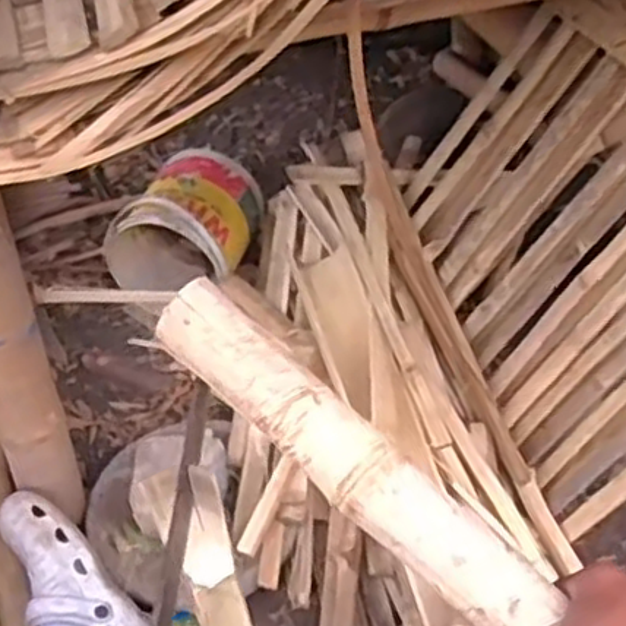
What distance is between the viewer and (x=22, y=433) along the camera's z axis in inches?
36.55

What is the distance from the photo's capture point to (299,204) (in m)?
1.279

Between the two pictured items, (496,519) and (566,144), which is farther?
(566,144)

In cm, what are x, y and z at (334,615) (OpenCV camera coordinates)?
(2.3, 32.9, 98.5)

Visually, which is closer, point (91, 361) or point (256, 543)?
point (256, 543)

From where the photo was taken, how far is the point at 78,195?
1.477 m

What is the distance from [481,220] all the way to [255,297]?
29.9cm

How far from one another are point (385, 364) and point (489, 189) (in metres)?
0.281

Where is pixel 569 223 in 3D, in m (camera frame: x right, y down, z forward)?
(0.285, -0.098, 1.055)

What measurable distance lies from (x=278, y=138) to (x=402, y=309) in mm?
661

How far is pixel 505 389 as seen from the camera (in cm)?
107.2

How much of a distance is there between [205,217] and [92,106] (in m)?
0.722

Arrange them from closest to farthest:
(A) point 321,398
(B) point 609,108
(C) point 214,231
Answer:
(A) point 321,398 → (B) point 609,108 → (C) point 214,231

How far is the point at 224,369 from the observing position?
22.41 inches

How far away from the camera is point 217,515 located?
58.1cm

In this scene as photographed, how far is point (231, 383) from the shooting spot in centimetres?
56.8

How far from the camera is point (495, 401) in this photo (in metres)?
1.074

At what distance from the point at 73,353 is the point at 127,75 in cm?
82.6

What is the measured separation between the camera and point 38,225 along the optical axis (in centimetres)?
143.7

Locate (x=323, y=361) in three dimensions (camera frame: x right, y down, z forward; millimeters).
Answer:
(12, 57, 1058)

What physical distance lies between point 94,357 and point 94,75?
2.673 ft

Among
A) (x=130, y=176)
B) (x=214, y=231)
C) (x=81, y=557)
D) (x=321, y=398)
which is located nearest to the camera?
(x=321, y=398)

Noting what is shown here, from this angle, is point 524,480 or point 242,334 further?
point 524,480
